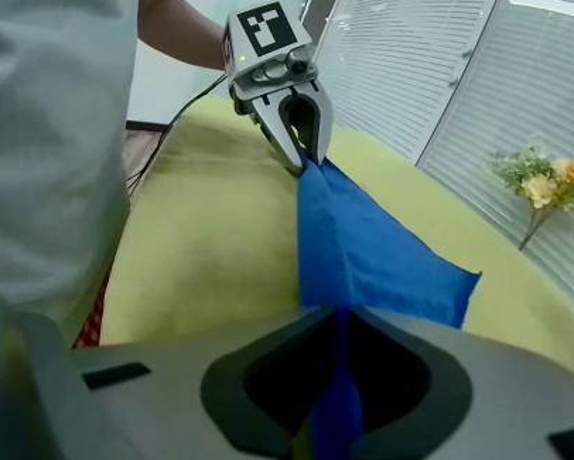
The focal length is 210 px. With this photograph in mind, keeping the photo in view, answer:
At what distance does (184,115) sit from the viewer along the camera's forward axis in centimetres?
32.5

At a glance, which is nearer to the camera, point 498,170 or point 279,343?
point 279,343

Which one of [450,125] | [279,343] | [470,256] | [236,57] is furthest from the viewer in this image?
[450,125]

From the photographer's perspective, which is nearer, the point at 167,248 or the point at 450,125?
the point at 167,248

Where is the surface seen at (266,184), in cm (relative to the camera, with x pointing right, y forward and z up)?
(-2.3, 22.8, 4.8)

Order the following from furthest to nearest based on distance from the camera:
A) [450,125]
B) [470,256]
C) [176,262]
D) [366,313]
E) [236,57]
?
1. [450,125]
2. [470,256]
3. [236,57]
4. [176,262]
5. [366,313]

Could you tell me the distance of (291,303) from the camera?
13.3 centimetres

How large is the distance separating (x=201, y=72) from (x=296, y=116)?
7.092 ft

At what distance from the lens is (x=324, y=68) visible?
1057 mm

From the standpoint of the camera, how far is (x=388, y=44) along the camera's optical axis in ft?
1.933

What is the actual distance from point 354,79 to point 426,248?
0.961m

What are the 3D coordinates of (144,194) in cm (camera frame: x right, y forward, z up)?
(-11.7, 16.5, 2.5)

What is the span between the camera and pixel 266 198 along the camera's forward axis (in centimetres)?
20.9

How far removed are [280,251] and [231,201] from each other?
0.219 ft

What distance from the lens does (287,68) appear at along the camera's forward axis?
0.201 metres

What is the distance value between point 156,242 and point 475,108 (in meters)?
0.667

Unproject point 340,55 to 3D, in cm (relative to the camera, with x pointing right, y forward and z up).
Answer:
(24.5, 90.4, 94.5)

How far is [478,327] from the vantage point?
5.29 inches

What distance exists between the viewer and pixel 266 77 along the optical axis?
0.675ft

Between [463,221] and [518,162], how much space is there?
0.572 feet

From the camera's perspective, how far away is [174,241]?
0.467 feet

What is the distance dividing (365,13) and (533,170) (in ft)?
3.587

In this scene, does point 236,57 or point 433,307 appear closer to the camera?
point 433,307
